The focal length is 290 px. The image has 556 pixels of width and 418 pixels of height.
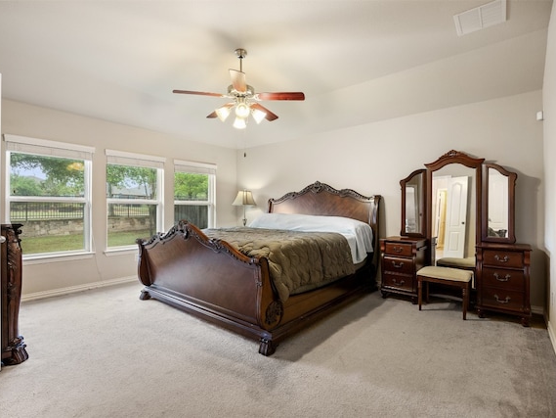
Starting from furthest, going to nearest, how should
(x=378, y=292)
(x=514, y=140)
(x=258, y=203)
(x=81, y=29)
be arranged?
(x=258, y=203) → (x=378, y=292) → (x=514, y=140) → (x=81, y=29)

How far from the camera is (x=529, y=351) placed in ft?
7.53

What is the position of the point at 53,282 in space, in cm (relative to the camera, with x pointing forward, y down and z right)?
(389, 98, -299)

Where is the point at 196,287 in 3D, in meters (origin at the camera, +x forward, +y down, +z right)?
(2.99, 0.81, -0.84)

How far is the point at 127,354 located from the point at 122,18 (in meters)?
2.84

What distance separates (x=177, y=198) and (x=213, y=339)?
10.8 feet

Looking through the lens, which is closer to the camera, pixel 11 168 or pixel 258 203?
pixel 11 168

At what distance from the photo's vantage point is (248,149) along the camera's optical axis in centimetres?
607

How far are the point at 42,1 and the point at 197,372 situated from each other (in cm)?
317

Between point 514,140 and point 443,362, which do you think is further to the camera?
point 514,140

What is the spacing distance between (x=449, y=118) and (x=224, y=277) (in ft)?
11.4

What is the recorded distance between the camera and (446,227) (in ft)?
11.8

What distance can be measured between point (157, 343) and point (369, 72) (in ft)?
11.9

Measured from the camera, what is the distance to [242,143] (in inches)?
235

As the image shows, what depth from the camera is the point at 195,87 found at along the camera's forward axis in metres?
3.77

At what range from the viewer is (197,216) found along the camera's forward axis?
5.72 meters

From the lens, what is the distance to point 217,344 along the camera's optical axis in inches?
98.8

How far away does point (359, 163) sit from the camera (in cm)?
452

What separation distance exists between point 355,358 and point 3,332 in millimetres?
2668

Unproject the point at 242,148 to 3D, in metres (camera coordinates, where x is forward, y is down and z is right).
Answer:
(6.16, -1.30, -0.75)

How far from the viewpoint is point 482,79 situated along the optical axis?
319cm

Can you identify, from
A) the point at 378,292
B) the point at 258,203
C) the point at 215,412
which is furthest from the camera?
the point at 258,203

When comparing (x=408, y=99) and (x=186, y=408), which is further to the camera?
(x=408, y=99)
